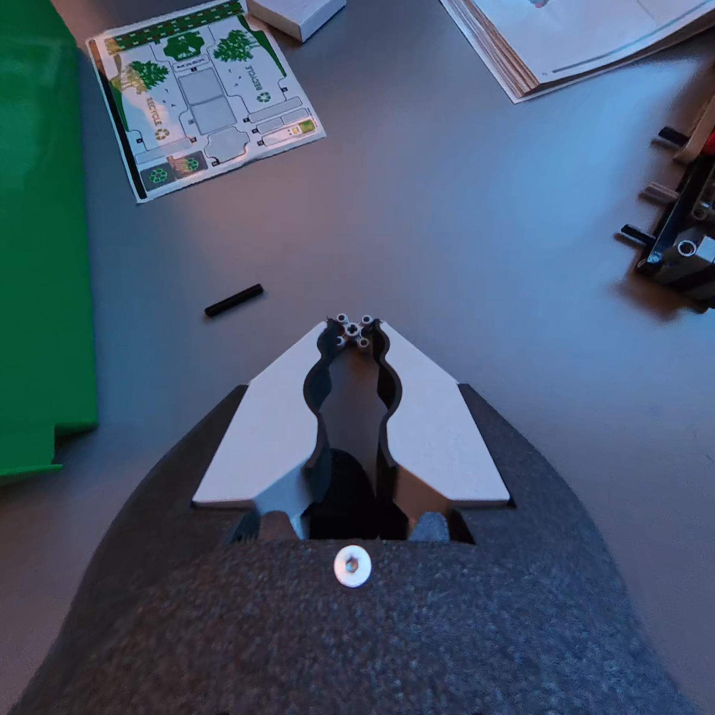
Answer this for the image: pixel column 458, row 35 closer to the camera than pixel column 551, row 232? nope
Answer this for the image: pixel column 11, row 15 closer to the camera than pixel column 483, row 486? nope
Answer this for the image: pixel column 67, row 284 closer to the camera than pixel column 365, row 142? yep
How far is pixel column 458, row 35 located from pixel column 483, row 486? 11.1 in
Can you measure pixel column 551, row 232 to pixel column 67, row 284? 9.8 in
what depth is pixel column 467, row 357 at 5.9 in
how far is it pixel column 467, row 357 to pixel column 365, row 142 5.7 in
